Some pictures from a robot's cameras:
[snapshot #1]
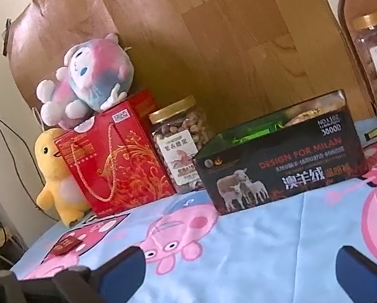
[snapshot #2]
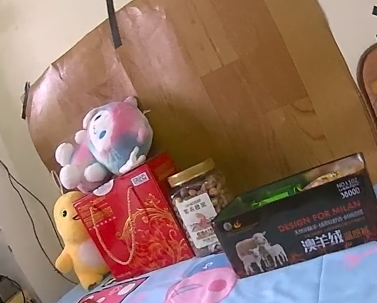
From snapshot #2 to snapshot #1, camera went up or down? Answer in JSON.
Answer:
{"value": "down"}
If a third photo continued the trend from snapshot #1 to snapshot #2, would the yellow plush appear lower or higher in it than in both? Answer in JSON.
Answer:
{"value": "lower"}
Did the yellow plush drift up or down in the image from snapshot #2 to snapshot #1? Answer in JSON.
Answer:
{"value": "up"}
